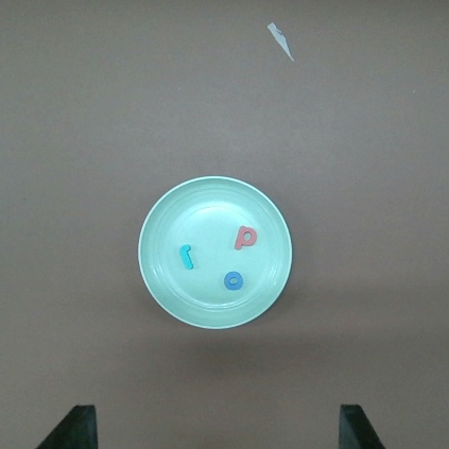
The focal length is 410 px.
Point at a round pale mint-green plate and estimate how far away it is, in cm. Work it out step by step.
Location: (203, 211)
Opposite edges: (138, 252), (291, 252)
Span in the image = 291 − 138 = 153 px
Actual span ≈ 19.7 cm
Distance from the camera = focal length × actual span / span in the image = 410 × 19.7 / 153 = 52.8 cm
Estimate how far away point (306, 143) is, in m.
0.534
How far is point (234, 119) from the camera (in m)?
0.530
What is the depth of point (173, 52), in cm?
51.9
